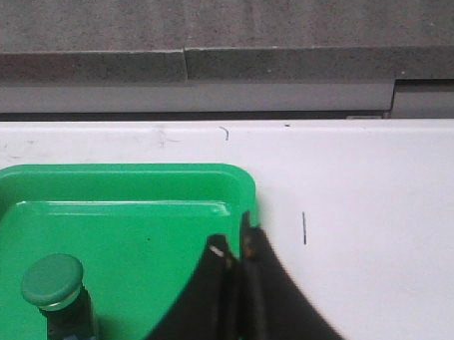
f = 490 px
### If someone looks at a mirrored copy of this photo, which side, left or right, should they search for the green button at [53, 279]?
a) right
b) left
a)

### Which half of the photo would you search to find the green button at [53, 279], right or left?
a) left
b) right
a)

